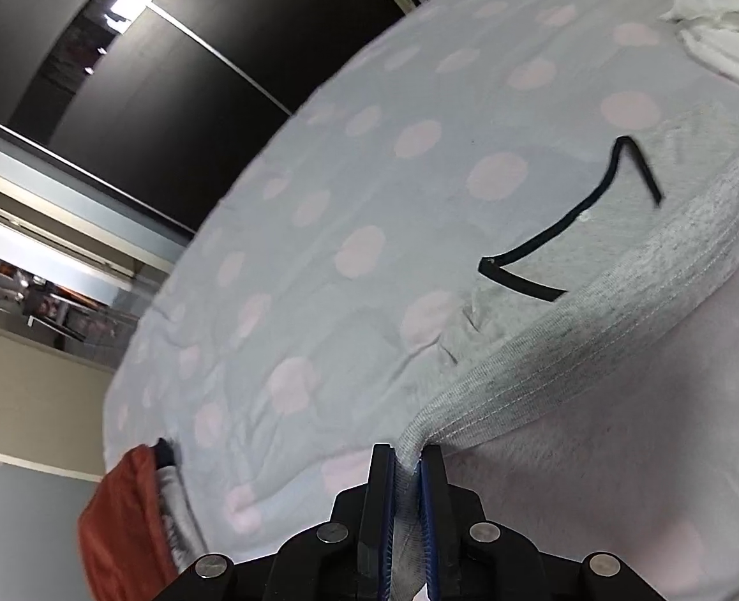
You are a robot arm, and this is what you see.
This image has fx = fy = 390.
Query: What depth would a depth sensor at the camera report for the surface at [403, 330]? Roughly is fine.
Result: It's 39 centimeters away.
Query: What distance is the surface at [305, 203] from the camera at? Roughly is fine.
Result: I'd say 60 centimeters.
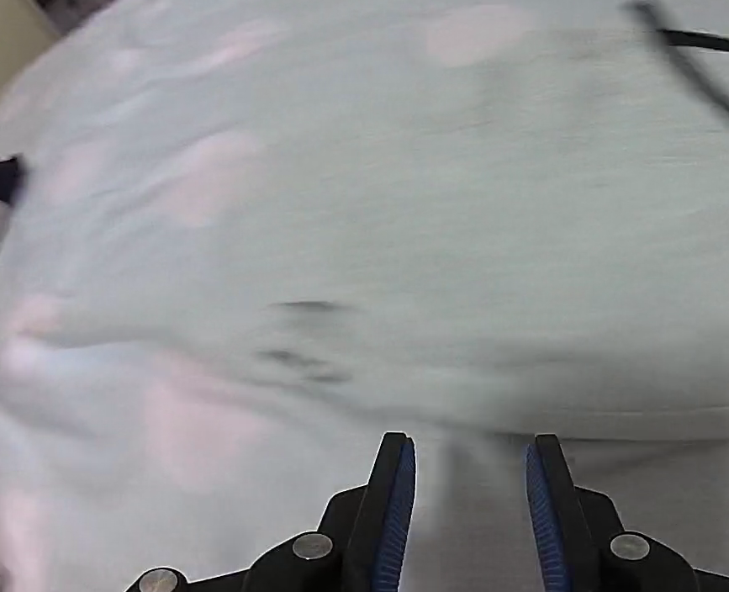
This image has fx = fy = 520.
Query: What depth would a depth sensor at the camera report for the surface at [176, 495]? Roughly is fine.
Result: It's 21 centimeters away.
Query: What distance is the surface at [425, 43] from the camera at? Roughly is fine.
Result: I'd say 30 centimeters.
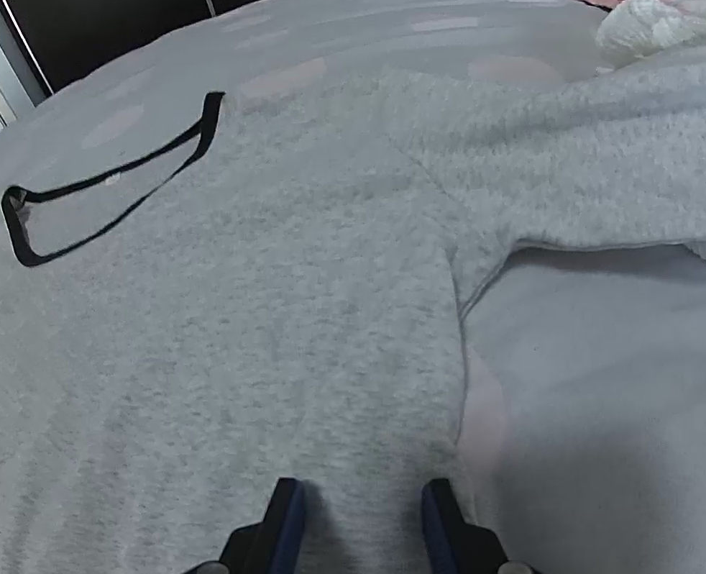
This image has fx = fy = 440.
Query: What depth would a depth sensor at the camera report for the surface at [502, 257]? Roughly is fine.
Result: It's 17 centimeters away.
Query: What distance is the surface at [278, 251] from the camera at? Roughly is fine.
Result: I'd say 20 centimeters.
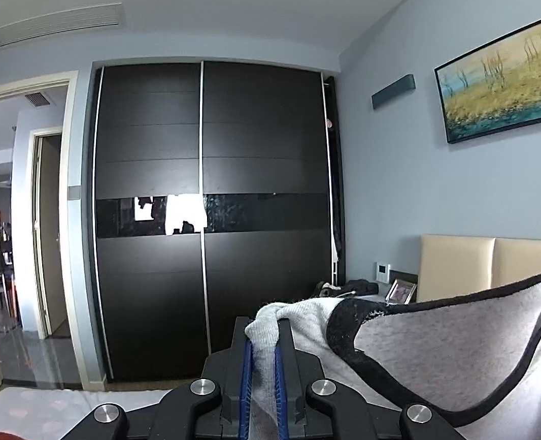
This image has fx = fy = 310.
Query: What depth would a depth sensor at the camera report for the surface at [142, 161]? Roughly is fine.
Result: It's 187 centimeters away.
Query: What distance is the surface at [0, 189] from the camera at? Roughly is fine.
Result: I'd say 293 centimeters.
